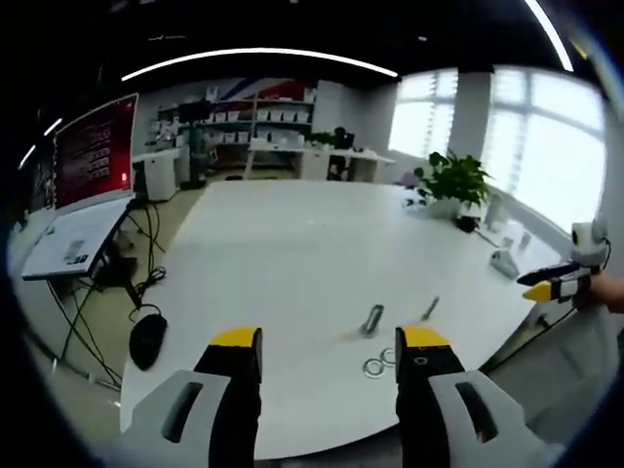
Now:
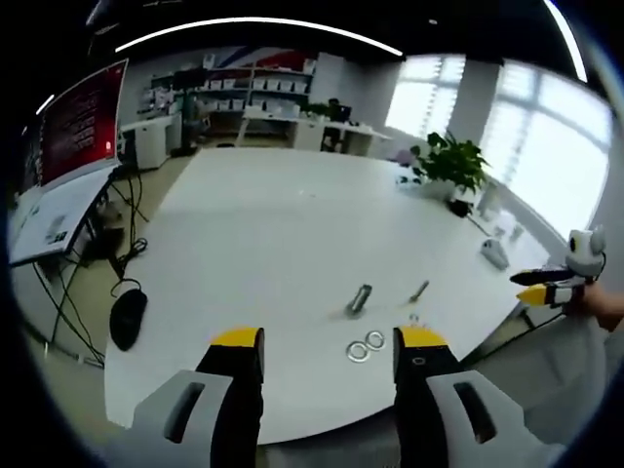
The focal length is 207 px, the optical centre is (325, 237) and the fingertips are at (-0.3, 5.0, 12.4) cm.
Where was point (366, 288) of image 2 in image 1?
[378, 308]
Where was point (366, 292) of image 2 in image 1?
[378, 311]
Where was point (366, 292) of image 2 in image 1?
[378, 312]
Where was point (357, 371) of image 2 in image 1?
[371, 387]
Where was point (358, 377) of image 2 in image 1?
[372, 392]
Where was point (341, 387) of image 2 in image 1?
[356, 402]
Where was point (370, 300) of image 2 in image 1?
[382, 320]
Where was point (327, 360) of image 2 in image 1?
[342, 377]
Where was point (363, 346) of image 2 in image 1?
[379, 363]
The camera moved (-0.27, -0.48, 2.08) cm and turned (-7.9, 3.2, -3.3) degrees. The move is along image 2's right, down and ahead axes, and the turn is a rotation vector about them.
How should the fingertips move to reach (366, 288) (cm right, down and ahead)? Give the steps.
Match in image 1: (378, 308)
Lens distortion: too large to triangulate
Depth by eye ≈ 30.0 cm
Right of the camera = (x - centre x) · depth / focal length = (366 - 325) · 30.0 / 207 = 5.9 cm
Down from the camera = (y - centre y) · depth / focal length = (288 - 237) · 30.0 / 207 = 7.4 cm
Offset = (right, down, depth) - fingertips = (5.9, 7.4, 30.0) - (-0.3, 5.0, 12.4) = (6.2, 2.4, 17.6) cm
Between the fingers? no
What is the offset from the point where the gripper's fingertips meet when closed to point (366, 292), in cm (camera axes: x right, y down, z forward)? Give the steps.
Match in image 1: (378, 311)
Lens distortion: too large to triangulate
Depth by eye ≈ 29.8 cm
Right of the camera ≈ 6.0 cm
Down from the camera ≈ 8.1 cm
Offset = (right, down, depth) - fingertips = (6.0, 8.1, 29.8) - (-0.3, 5.0, 12.4) = (6.3, 3.1, 17.4) cm
Between the fingers? no
